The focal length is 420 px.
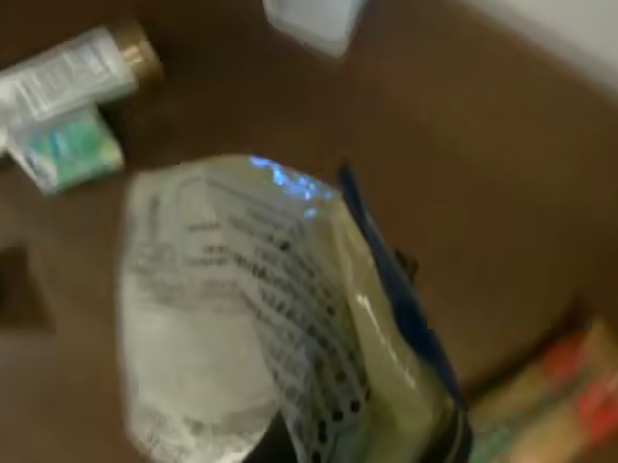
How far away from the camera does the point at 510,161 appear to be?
43.5 centimetres

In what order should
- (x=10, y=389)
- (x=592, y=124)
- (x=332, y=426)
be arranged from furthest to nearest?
(x=592, y=124) → (x=10, y=389) → (x=332, y=426)

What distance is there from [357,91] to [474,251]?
20.7cm

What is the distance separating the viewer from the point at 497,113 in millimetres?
443

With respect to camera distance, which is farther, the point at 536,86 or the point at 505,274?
the point at 536,86

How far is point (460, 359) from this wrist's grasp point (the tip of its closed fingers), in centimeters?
34.7

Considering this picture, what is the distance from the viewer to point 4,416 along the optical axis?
376mm

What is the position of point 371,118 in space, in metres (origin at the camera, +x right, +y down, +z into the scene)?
(0.066, -0.119, 0.436)

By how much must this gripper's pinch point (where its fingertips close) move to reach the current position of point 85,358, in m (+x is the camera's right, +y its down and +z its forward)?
(-0.205, 0.078, 0.292)

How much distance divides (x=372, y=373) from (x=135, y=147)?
408mm

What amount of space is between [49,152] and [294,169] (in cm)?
21.7

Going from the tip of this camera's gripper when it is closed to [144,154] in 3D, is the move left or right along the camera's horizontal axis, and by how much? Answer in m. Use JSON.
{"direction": "left", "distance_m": 0.166}

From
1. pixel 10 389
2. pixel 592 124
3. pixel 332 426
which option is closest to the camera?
pixel 332 426

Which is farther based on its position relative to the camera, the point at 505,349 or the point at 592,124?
the point at 592,124

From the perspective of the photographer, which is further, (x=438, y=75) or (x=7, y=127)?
(x=438, y=75)

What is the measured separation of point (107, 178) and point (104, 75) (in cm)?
9.4

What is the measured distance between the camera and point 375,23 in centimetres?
45.4

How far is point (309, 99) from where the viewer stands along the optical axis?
436mm

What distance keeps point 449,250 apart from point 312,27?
0.263 m

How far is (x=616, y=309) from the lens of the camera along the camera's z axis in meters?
0.413

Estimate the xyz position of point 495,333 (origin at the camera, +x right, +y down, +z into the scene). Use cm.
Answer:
(18.6, 10.3, 40.4)

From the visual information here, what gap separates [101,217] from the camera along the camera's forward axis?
40.7cm

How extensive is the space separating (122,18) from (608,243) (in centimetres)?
56.4

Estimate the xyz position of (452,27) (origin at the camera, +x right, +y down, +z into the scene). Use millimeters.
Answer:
(162, -231, 458)

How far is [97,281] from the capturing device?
1.304 feet

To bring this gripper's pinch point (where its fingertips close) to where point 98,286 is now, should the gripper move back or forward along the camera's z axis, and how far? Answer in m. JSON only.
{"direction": "forward", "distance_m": 0.302}

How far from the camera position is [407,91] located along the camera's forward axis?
443 mm
